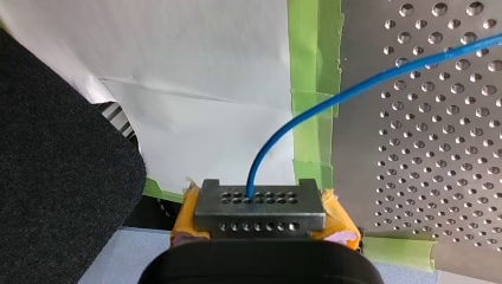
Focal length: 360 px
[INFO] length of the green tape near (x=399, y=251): 7.6 centimetres.
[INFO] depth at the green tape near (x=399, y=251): 41.6 centimetres.
